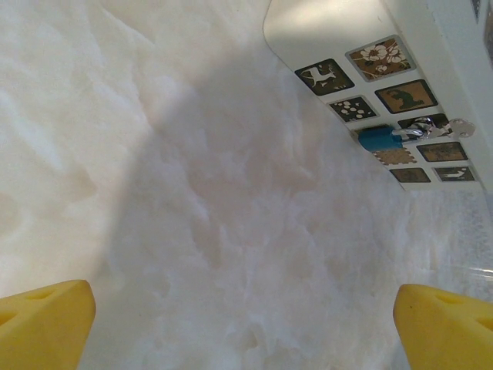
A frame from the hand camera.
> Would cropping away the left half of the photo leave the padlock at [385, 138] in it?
yes
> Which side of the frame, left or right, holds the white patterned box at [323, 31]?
right
